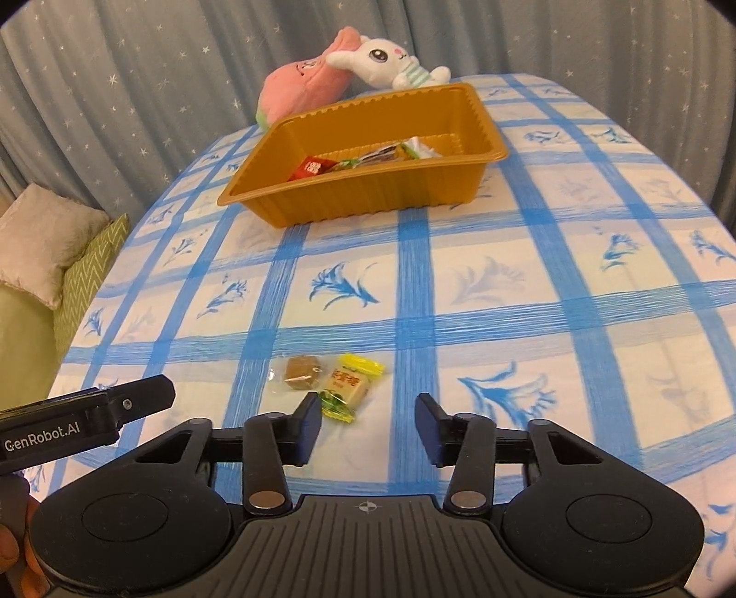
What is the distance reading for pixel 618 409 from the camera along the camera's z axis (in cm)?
15.5

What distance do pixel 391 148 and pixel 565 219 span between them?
171mm

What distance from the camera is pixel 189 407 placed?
23.4 centimetres

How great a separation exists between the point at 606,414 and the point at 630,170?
0.302m

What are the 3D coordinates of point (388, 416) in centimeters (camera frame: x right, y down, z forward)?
(1.2, 5.7, 19.5)

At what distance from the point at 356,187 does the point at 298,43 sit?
65.7cm

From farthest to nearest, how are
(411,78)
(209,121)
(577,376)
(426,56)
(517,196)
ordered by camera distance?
1. (209,121)
2. (426,56)
3. (411,78)
4. (517,196)
5. (577,376)

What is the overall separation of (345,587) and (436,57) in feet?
2.761

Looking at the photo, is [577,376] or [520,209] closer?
[577,376]

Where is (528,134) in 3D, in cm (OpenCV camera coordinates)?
(20.7, -23.7, 36.3)

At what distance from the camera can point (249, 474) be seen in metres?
0.064

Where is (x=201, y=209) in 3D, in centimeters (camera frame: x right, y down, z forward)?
(-24.4, -15.9, 44.7)

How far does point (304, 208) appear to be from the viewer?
32.0cm

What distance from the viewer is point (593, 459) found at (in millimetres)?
64

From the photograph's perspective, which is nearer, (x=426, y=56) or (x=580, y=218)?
(x=580, y=218)

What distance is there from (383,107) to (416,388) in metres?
0.359

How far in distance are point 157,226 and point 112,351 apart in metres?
0.252

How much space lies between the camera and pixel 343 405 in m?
0.194

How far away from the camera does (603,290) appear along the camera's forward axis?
20.5cm

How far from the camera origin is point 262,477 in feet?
0.209

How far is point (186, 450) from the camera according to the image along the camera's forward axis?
6.9 centimetres

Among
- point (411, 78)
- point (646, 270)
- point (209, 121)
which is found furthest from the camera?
point (209, 121)
